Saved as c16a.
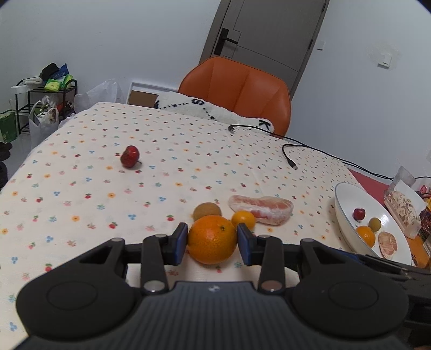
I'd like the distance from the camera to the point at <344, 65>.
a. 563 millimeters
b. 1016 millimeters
b
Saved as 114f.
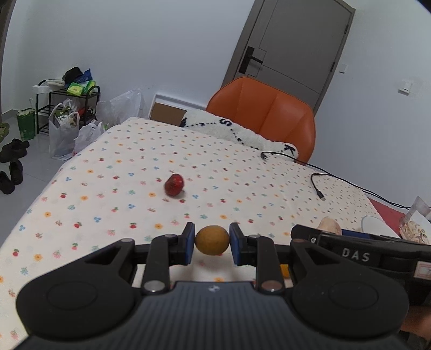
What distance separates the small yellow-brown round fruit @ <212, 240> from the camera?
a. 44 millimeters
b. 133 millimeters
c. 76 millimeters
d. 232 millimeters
b
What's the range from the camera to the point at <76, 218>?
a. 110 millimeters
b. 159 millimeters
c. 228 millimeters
b
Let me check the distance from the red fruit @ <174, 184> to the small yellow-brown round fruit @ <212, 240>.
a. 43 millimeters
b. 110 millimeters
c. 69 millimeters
b
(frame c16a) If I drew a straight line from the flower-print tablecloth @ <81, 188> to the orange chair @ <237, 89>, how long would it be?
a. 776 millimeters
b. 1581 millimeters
a
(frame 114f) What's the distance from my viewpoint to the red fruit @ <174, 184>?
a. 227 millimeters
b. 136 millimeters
a
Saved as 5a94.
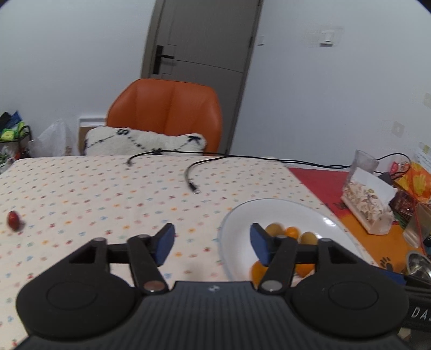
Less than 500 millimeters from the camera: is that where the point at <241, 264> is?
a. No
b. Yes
b
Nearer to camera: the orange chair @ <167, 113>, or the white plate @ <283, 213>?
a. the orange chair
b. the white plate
b
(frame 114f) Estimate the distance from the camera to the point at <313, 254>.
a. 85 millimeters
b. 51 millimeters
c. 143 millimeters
a
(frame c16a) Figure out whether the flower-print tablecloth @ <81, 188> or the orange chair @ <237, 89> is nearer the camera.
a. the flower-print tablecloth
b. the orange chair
a
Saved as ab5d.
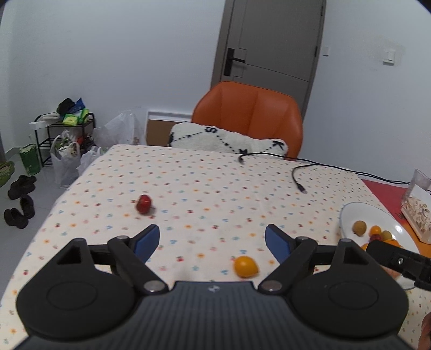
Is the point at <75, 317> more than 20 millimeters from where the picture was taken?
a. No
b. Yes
b
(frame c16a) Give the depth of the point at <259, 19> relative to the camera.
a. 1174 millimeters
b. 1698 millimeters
a
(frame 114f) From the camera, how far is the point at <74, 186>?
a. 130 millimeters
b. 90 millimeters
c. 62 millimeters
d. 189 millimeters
d
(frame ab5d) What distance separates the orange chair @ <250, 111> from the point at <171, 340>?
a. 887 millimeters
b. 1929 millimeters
a
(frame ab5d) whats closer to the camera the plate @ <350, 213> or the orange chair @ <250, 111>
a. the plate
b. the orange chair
a
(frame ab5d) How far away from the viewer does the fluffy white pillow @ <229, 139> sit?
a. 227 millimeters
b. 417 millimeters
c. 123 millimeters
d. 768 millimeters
d
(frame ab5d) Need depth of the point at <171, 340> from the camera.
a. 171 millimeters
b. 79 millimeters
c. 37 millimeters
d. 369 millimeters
c
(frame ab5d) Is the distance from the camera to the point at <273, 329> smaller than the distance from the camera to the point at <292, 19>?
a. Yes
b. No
a
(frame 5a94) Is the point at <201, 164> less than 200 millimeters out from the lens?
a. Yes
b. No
b
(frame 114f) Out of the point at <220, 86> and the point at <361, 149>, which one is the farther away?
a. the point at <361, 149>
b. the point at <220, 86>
b
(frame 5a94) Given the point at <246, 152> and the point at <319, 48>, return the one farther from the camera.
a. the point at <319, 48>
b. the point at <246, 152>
b
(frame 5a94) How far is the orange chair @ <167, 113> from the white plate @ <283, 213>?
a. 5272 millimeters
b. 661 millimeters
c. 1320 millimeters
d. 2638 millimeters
b
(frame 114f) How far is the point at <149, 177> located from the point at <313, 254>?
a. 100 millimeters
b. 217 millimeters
b
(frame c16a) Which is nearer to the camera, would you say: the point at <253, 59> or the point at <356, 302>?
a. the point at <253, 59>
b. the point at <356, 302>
b
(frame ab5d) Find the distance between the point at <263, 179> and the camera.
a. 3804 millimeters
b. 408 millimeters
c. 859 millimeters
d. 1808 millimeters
b
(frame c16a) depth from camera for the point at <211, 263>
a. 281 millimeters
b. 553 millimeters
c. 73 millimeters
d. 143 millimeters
d
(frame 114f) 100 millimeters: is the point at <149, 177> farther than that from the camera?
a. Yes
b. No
a
